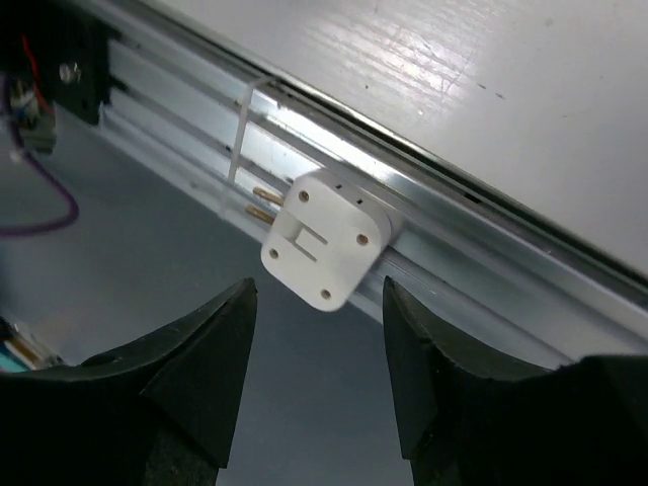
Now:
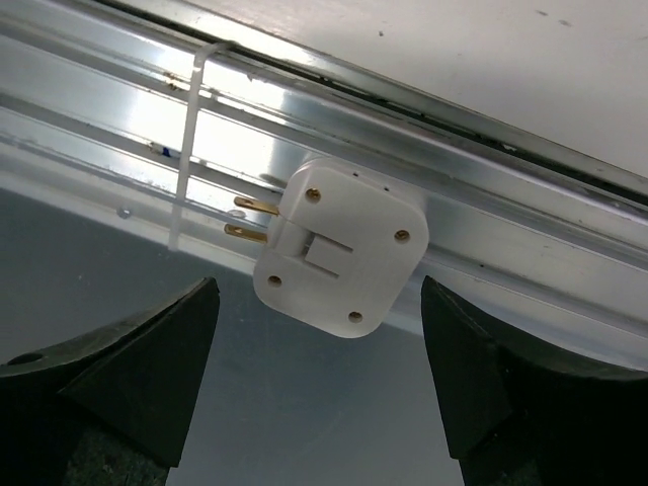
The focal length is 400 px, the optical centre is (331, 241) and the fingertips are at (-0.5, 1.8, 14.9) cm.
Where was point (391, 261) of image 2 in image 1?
[353, 257]
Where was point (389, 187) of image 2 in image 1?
[363, 200]
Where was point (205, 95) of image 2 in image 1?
[255, 112]
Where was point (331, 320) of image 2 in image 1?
[309, 293]
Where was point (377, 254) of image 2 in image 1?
[344, 249]
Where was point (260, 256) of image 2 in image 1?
[268, 233]
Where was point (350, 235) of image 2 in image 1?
[327, 231]
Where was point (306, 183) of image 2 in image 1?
[300, 186]
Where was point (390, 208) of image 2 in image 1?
[355, 216]
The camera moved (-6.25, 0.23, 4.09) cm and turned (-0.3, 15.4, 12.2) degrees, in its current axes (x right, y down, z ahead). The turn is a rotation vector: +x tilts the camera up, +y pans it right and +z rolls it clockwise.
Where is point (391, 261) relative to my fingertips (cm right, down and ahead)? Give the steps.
Match in image 1: (353, 257)
Lens distortion: small
With the camera's turn undone = (353, 257) rotated by (0.3, -15.4, -12.2) degrees = (248, 262)
Shift in x = 248 - 391 = -143 px
Pixels from centre = 248 - 331 = -83 px
Depth = (focal length * move right - pixels from centre * move ahead) / shift = (400 * (-6.25) - (-83) * 4.09) / (-143) = (-2500 - (-339.47)) / (-143) = -2160.53 / (-143) = 15.1 cm
Right of the camera = (x - centre x) * depth / focal length = (391 - 331) * 15.1 / 400 = 2.3 cm
Down from the camera = (y - centre y) * depth / focal length = (261 - 241) * 15.1 / 400 = 0.8 cm
Offset = (right, down, depth) - fingertips = (2.3, 0.8, 15.1) - (-0.5, 1.8, 14.9) = (2.8, -1.0, 0.2) cm
Between the fingers? maybe
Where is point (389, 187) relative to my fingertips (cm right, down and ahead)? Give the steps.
Match in image 1: (363, 200)
Lens distortion: small
With the camera's turn undone = (363, 200) rotated by (0.3, -15.4, -12.2) degrees = (245, 203)
Shift in x = 245 - 389 = -144 px
Pixels from centre = 245 - 331 = -86 px
Depth = (focal length * move right - pixels from centre * move ahead) / shift = (400 * (-6.25) - (-86) * 4.09) / (-144) = (-2500 - (-351.74)) / (-144) = -2148.26 / (-144) = 14.9 cm
Right of the camera = (x - centre x) * depth / focal length = (389 - 331) * 14.9 / 400 = 2.2 cm
Down from the camera = (y - centre y) * depth / focal length = (187 - 241) * 14.9 / 400 = -2.0 cm
Offset = (right, down, depth) - fingertips = (2.2, -2.0, 14.9) - (-0.5, 1.8, 14.9) = (2.7, -3.8, 0.0) cm
Between the fingers? no
